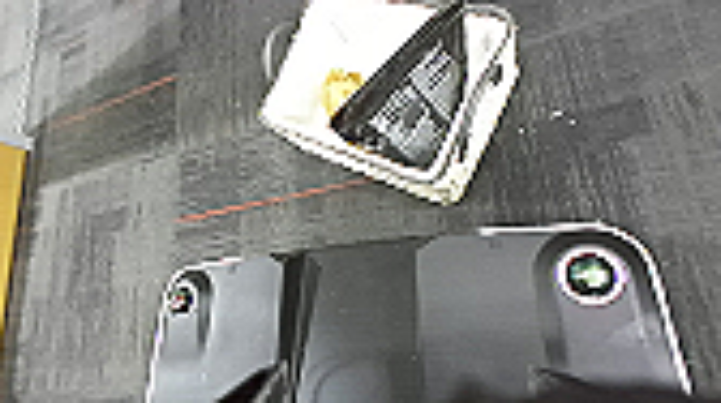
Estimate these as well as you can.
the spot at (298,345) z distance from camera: 20 in
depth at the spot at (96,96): 50 in
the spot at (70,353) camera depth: 42 in
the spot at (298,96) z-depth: 30 in
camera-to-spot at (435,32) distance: 20 in
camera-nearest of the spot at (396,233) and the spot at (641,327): The spot at (641,327)
